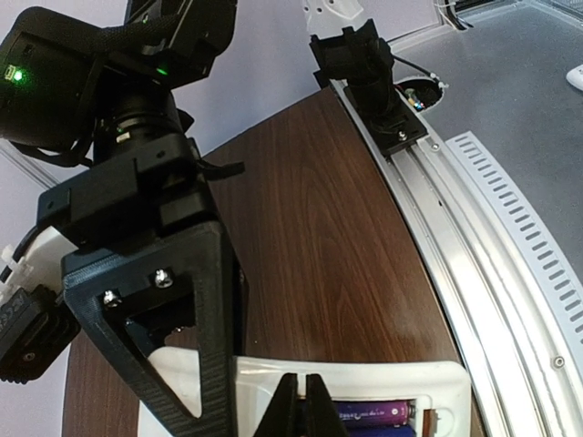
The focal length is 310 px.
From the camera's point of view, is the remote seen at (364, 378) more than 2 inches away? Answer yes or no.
yes
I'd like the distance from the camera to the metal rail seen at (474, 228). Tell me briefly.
Estimated at 10.8 inches.
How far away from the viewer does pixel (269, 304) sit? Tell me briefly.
Maybe 13.5 inches.
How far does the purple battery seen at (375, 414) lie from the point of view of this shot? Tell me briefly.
3.6 inches from the camera.
